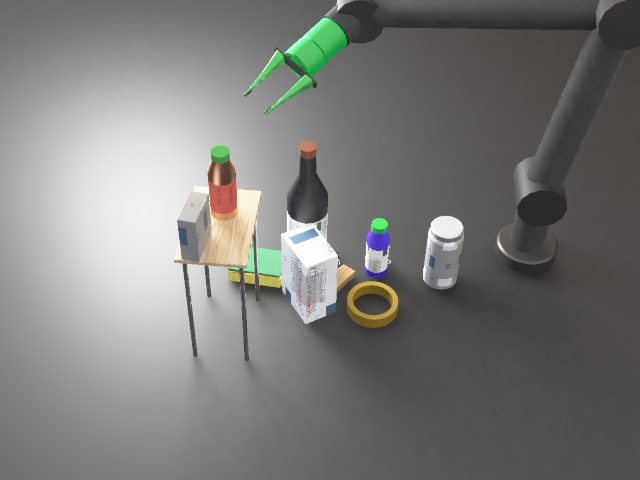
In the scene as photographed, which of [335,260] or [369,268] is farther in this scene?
[369,268]

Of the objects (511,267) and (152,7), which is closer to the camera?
(511,267)

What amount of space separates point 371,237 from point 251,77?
2.348 feet

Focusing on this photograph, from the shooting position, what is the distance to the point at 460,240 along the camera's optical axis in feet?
5.798

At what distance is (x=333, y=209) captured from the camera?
200.6 centimetres

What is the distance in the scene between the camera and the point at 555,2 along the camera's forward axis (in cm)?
154.9

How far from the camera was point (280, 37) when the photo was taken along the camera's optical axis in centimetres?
247.1

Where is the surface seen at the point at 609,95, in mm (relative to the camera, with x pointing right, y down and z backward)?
(702, -350, -2314)

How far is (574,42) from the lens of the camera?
2478 mm

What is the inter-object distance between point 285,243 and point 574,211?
0.668m

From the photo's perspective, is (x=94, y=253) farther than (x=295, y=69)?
Yes

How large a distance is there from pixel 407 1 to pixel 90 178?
0.804 meters

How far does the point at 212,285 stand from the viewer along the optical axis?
6.054 feet

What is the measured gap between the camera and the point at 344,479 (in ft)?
5.073

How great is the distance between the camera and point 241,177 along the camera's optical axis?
2074mm

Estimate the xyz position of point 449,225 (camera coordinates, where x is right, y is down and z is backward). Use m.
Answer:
(0.240, -0.027, -1.770)

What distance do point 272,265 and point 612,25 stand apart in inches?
29.69

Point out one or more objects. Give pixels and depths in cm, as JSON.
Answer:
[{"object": "jar", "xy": [443, 252], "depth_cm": 177.0}, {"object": "bottle", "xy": [222, 184], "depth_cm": 153.7}]
